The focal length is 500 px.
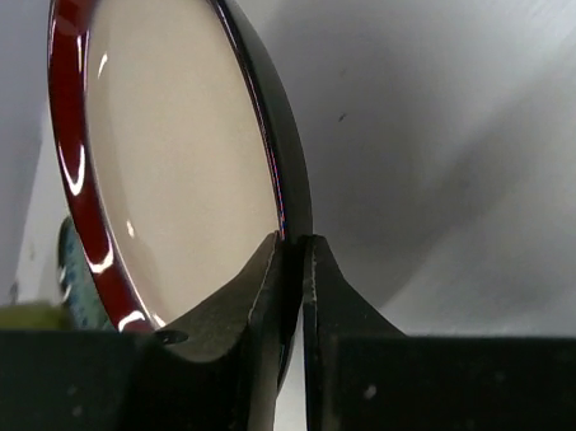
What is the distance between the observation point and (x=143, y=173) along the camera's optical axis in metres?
0.246

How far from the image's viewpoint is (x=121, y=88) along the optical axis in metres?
0.240

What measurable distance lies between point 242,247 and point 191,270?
5.0cm

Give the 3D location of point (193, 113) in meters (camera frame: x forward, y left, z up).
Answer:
(0.196, 0.037, 0.040)

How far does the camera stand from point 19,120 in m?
0.725

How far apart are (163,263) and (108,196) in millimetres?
60

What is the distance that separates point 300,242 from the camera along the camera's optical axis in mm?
135

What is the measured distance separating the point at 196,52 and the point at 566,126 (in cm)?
13.2

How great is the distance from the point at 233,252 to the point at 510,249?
0.104 m

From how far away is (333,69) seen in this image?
23.6 cm

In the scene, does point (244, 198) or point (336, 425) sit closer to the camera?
point (336, 425)

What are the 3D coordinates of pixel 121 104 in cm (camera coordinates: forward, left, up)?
(24.4, 8.1, 5.4)

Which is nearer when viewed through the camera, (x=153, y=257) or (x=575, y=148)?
(x=575, y=148)

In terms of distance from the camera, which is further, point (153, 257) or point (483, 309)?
point (153, 257)

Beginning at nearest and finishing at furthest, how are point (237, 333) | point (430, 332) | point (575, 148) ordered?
point (237, 333) → point (575, 148) → point (430, 332)

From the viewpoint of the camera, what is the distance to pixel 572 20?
15.1cm

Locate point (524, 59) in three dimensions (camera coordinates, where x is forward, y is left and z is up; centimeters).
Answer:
(16.4, -8.2, 5.4)

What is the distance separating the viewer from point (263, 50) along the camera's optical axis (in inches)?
5.56

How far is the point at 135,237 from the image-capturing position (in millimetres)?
269

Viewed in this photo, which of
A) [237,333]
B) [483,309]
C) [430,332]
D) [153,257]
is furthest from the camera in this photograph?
[153,257]

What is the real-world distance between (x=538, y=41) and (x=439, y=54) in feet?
0.127

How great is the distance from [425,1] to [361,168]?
3.03 inches

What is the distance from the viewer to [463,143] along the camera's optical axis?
0.187 meters
